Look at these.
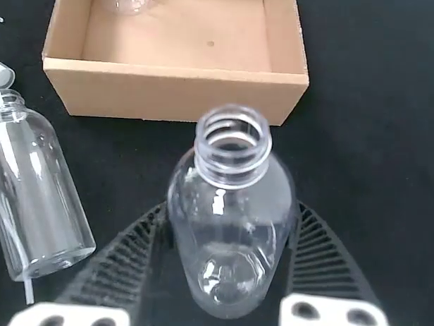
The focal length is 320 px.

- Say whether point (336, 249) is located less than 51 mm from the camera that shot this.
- Nope
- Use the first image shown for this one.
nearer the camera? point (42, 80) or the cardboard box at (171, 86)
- The cardboard box at (171, 86)
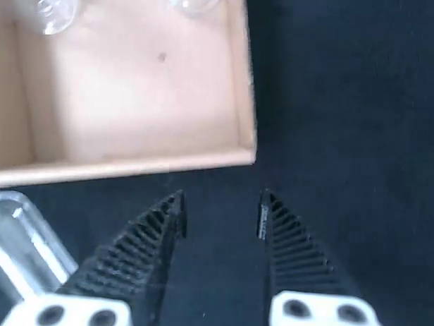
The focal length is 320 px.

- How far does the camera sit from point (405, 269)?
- 249 mm
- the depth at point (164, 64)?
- 238 mm
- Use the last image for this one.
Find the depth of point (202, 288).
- 250 mm
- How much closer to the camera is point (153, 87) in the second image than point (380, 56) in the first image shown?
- 36 mm
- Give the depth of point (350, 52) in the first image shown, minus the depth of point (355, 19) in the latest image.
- 45 mm
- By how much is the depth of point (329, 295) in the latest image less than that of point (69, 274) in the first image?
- 104 mm
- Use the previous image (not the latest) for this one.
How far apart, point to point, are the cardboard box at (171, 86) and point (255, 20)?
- 143 mm
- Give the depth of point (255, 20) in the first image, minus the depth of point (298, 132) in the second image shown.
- 52 mm
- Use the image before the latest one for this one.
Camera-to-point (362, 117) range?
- 251 mm
